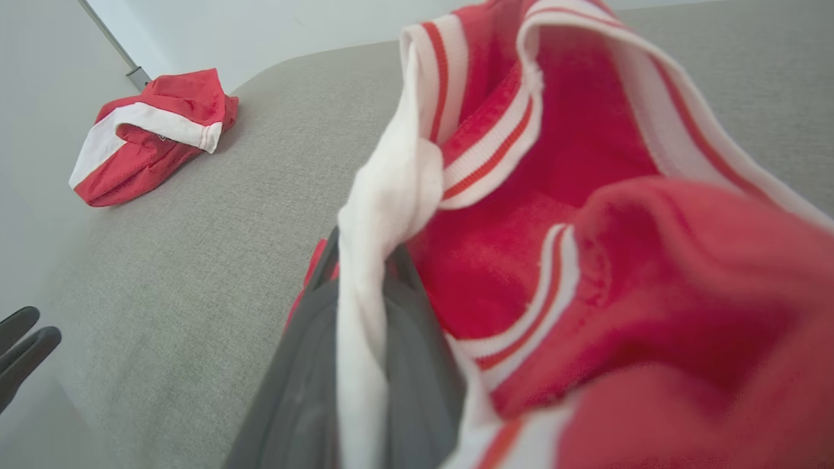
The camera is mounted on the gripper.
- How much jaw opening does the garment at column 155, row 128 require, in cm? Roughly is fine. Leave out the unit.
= 9
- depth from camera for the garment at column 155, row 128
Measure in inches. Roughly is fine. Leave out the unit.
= 14
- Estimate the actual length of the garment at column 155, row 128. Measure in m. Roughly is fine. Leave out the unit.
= 0.19
